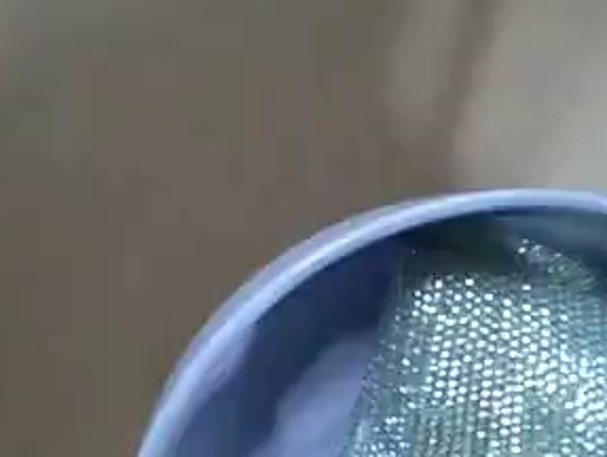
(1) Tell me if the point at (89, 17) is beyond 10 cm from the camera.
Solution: yep
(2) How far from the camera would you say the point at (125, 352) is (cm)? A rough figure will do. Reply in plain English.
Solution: Close to 18 cm.
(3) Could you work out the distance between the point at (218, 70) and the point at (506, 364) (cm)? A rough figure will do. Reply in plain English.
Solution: I'd say 8 cm.
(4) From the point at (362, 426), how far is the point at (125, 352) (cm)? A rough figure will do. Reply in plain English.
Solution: Roughly 6 cm in a straight line.
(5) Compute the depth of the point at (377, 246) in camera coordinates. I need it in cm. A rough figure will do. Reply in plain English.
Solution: Somewhere near 16 cm.
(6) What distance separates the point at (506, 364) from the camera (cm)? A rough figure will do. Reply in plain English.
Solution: Somewhere near 17 cm.
